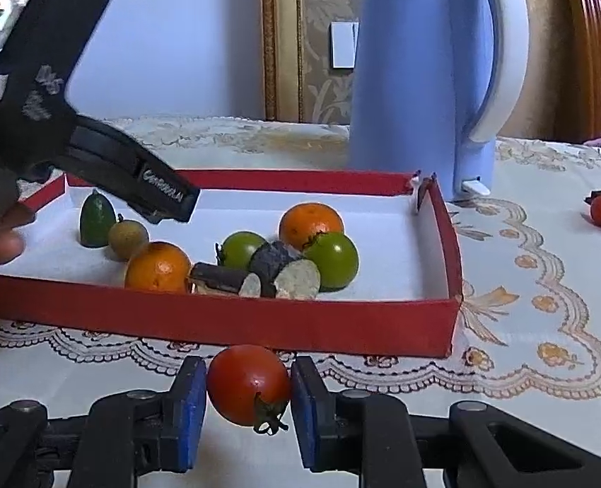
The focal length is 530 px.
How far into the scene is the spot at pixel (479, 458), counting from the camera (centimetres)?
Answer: 7.3 centimetres, roughly.
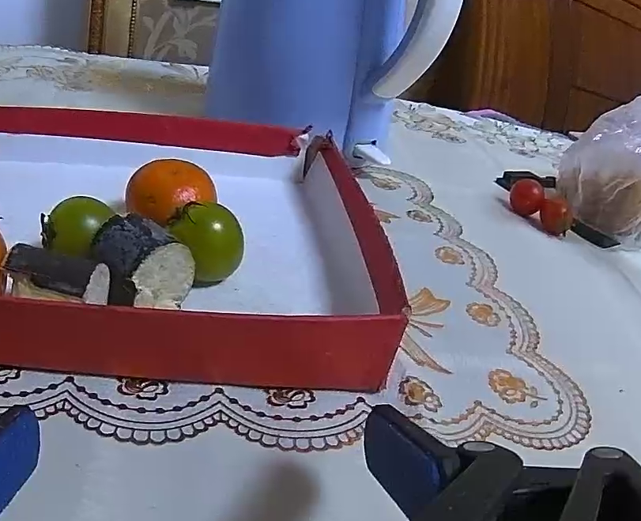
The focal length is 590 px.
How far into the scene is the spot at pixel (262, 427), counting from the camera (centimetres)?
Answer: 19.0 centimetres, roughly.
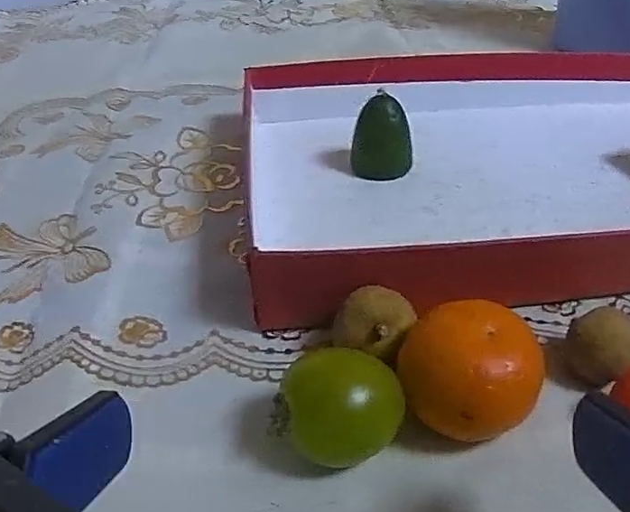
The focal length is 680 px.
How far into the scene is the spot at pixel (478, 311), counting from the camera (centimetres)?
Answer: 19.3 centimetres, roughly.
